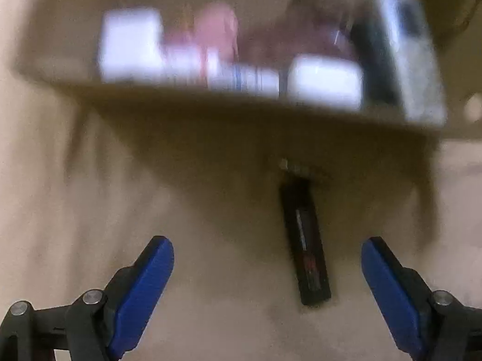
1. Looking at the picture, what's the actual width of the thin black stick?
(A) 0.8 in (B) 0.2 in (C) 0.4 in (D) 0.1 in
A
